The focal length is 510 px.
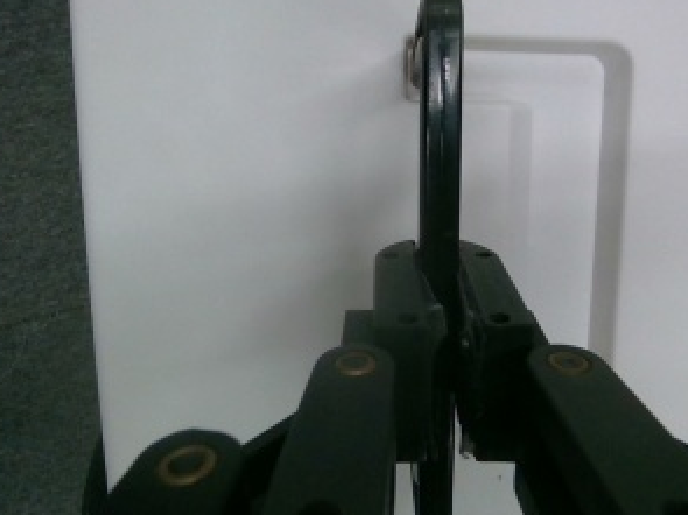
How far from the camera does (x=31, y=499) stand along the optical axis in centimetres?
96.4

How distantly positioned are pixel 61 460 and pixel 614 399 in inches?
43.33

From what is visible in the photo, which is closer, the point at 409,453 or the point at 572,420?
the point at 572,420

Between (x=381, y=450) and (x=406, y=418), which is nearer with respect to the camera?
(x=381, y=450)

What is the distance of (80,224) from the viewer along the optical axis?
87.9 centimetres

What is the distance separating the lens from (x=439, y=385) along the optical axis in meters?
0.090

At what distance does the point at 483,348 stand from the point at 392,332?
0.047ft

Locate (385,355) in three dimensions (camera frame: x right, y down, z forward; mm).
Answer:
(6, 15, 76)

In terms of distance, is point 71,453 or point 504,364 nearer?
point 504,364

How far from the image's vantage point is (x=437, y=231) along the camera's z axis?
9.2 centimetres

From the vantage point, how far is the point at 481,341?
7.8 centimetres

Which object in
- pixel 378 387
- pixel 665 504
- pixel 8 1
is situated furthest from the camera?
pixel 8 1

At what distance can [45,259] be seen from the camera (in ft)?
2.907

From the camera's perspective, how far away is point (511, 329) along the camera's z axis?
3.02 inches

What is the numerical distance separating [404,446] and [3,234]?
3.218ft

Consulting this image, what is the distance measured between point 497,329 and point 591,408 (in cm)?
1.8

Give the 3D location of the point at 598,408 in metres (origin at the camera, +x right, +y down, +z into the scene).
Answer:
(0.032, 0.019, 0.062)

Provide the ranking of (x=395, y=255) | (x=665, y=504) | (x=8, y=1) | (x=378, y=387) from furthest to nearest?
(x=8, y=1) → (x=395, y=255) → (x=378, y=387) → (x=665, y=504)

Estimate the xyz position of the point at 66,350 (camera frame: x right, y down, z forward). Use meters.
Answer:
(-0.481, 0.163, 0.916)

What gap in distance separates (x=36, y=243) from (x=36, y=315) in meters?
0.126

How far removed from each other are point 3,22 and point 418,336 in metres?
0.998

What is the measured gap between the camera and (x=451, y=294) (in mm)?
94

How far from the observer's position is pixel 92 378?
3.047 ft
